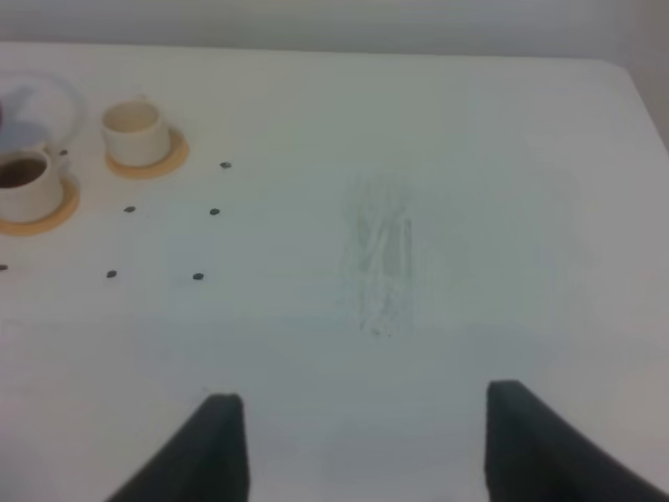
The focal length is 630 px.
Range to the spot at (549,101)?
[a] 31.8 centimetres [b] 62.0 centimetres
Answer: b
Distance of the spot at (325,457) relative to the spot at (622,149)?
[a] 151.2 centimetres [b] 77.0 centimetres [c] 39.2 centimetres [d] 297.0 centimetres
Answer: c
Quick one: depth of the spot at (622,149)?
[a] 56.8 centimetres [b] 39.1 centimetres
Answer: a
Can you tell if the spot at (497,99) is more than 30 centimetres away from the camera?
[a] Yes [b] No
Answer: a
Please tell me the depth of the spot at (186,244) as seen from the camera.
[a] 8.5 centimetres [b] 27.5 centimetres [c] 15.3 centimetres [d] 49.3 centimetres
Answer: d
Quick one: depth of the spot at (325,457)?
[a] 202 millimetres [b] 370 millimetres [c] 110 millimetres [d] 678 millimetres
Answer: b
